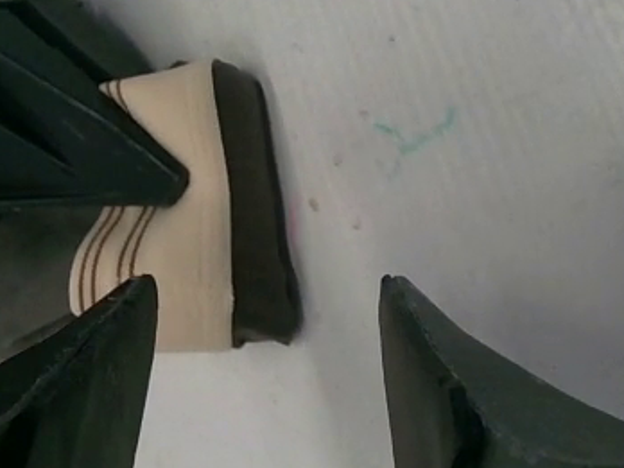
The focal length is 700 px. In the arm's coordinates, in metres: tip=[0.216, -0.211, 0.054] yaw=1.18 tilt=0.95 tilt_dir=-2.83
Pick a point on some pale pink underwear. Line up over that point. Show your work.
Pale pink underwear: at (196, 253)
Spot straight below the gripper: (393, 241)
Offset right in the image ≈ -0.042 m
Offset up in the image ≈ -0.004 m
Image right, in the arm's axes = (cos(yaw), sin(yaw)) = (cos(1.18), sin(1.18)) = (0.381, 0.925)
Image up, in the arm's axes = (-sin(yaw), cos(yaw)) = (-0.925, 0.381)
Move = offset right * image right + offset up * image up = -0.042 * (0.381, 0.925) + (-0.004) * (-0.925, 0.381) = (-0.012, -0.040) m
Target = tip + move = (0.216, -0.211) + (-0.012, -0.040) = (0.204, -0.251) m
Length of the move = sqrt((-0.012)^2 + (-0.040)^2) = 0.042 m
Lined up already (within 0.02 m)? 0.042 >= 0.02, so no
